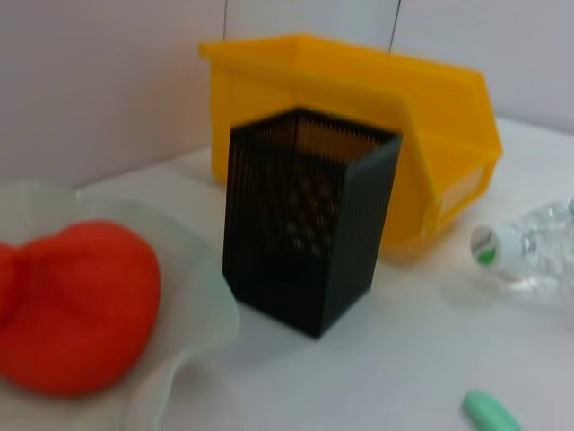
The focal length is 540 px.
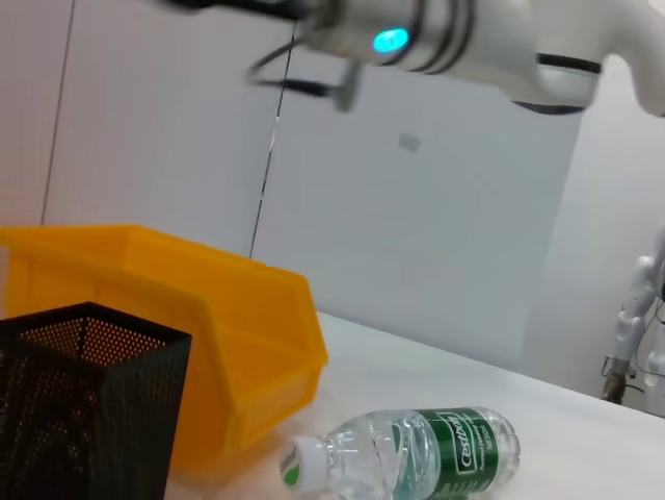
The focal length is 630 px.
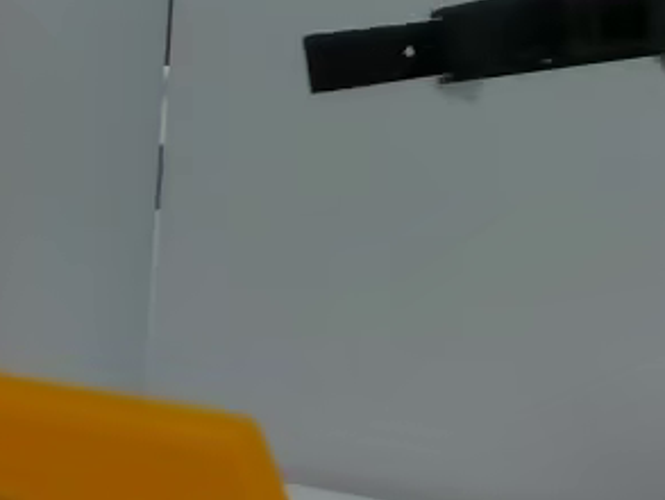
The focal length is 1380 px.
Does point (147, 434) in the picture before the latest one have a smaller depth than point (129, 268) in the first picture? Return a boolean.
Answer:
False
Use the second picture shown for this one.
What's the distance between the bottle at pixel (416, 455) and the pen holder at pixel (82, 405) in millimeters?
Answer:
221 millimeters.
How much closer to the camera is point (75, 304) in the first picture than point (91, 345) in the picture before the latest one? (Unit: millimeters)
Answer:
128 millimeters.
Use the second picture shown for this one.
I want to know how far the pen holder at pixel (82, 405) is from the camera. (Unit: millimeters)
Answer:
287 millimeters.
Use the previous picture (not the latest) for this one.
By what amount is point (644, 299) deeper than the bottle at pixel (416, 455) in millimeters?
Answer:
1847 millimeters.
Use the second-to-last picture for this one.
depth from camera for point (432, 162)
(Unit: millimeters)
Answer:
849 millimeters.
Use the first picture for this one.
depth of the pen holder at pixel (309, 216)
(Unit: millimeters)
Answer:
283 millimeters.
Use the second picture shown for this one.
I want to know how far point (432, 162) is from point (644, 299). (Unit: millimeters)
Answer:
1746 millimeters.
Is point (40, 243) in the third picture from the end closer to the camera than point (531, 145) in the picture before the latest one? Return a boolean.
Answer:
True
